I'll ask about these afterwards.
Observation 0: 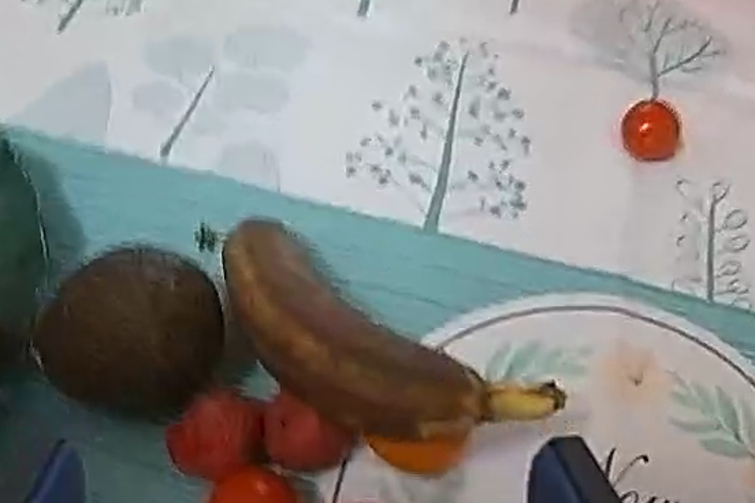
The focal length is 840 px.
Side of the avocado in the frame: left.
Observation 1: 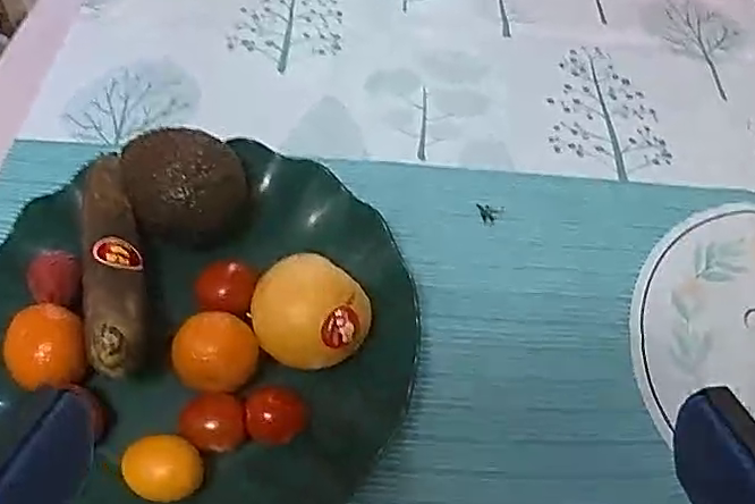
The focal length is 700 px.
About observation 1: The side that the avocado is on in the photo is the left.
